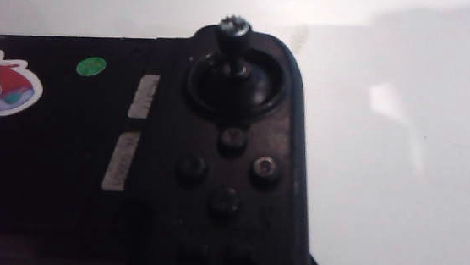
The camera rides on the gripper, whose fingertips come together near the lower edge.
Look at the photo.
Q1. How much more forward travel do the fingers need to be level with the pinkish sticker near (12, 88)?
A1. 53 millimetres

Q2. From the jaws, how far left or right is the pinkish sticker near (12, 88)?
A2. Left by 77 millimetres

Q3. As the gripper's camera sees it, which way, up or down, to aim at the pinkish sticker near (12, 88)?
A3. Up

